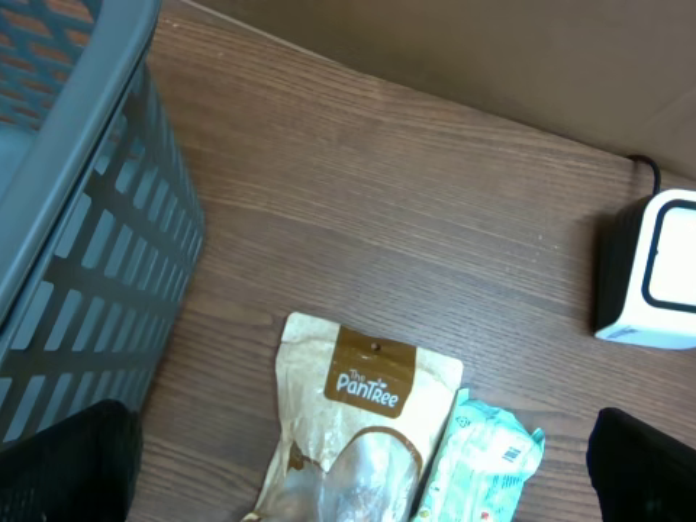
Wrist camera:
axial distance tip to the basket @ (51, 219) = 2.2 inches
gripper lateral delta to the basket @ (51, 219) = left: 3.5 inches
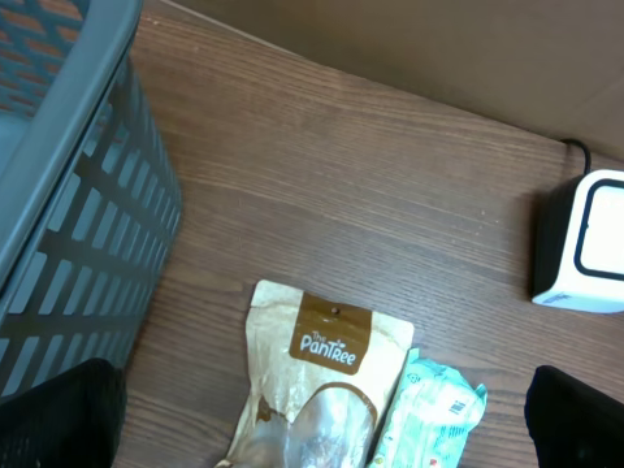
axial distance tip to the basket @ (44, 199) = 2.2 inches
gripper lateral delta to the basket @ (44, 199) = left: 3.5 inches
